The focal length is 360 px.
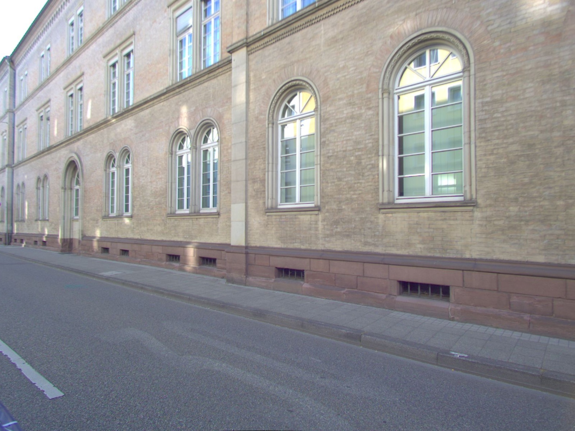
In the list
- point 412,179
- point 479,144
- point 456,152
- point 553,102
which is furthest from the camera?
point 412,179

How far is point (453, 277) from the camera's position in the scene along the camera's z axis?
5.70 metres

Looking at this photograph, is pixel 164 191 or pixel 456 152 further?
pixel 164 191

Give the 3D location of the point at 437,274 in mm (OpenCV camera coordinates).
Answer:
(2353, 912, 5825)

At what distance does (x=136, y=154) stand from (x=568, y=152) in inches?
501

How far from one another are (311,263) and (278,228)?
3.91ft

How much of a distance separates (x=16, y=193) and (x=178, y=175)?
2161 cm

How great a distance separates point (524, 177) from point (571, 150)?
593mm

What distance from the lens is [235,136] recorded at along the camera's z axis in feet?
29.6

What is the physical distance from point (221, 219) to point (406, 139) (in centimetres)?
525

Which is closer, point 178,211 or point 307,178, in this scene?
point 307,178

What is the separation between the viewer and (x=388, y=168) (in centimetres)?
653

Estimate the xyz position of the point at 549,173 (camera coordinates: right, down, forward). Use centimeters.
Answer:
(351, -55, 504)

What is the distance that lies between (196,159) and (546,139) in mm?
8650

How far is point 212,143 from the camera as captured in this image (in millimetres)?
10639

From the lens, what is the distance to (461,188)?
636 centimetres

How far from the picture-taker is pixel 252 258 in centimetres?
857

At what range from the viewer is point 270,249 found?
8289 mm

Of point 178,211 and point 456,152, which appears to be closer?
point 456,152

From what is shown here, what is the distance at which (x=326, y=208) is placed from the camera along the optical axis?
732 centimetres

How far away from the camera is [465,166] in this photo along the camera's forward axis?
6.32 meters

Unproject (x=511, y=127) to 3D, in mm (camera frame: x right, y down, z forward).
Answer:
(3201, -1230, 5348)

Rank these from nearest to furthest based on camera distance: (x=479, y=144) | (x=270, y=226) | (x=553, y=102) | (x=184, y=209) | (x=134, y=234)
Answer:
(x=553, y=102) < (x=479, y=144) < (x=270, y=226) < (x=184, y=209) < (x=134, y=234)
